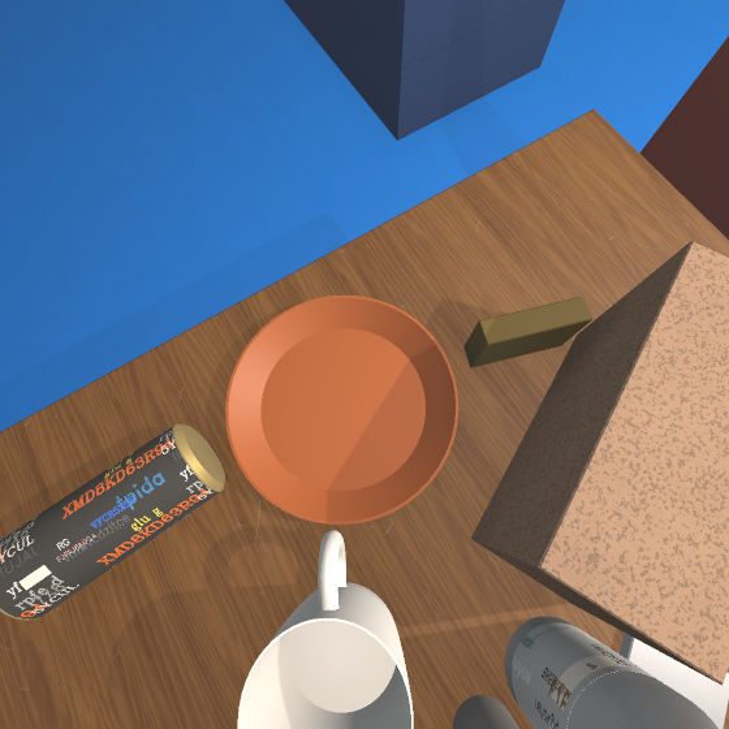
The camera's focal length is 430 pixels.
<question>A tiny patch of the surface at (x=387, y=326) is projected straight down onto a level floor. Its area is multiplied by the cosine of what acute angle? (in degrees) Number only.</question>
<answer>37</answer>
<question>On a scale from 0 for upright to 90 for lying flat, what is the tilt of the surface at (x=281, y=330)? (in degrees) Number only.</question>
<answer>52</answer>
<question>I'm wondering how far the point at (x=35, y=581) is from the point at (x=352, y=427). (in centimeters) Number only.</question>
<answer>20.3</answer>
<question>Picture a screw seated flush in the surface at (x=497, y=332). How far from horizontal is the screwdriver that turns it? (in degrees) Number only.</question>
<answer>90</answer>
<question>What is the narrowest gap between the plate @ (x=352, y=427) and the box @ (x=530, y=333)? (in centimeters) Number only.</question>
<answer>1.9</answer>
